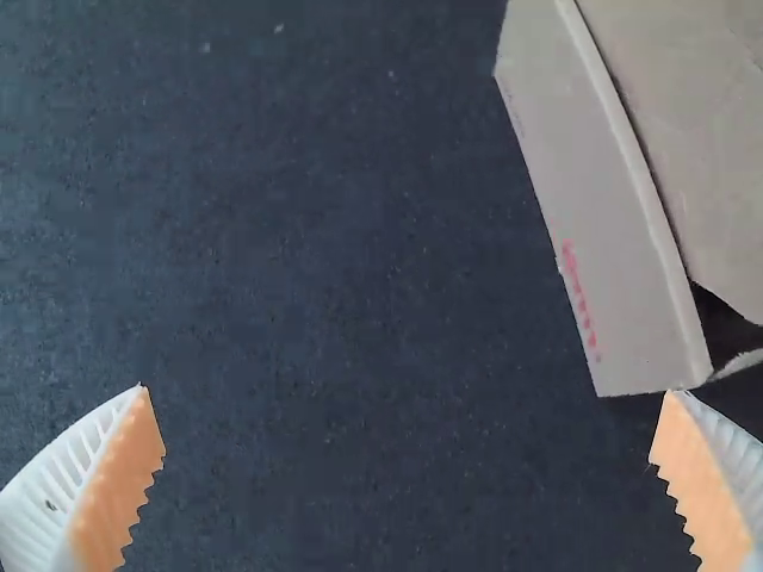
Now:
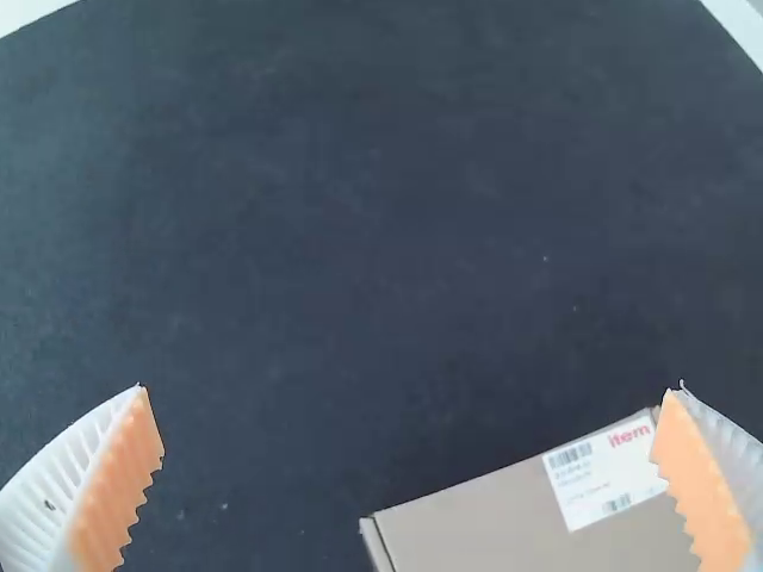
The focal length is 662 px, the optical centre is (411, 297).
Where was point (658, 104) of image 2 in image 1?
out of view
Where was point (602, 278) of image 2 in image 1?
out of view
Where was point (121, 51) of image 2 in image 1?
out of view
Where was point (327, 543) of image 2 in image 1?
[448, 99]
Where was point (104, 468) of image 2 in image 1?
on the gripper
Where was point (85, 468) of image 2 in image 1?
on the gripper
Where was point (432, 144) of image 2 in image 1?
out of view
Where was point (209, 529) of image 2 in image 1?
[263, 77]
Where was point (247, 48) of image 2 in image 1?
out of view
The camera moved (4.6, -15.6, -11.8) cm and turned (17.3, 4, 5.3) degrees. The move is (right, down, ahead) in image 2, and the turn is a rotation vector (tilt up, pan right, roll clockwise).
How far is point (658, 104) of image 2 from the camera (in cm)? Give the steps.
Match in image 1: out of view, so can't triangulate
Depth ≈ 58.0 cm
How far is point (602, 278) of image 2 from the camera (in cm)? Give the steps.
Match in image 1: out of view, so can't triangulate
Depth ≈ 48.6 cm
